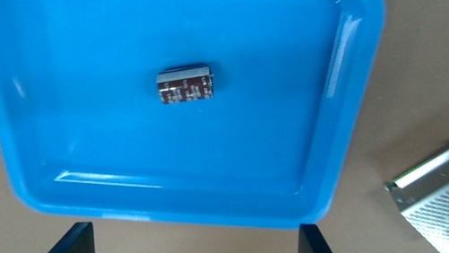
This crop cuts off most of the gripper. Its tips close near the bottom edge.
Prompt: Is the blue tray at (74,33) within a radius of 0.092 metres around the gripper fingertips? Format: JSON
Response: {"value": false}

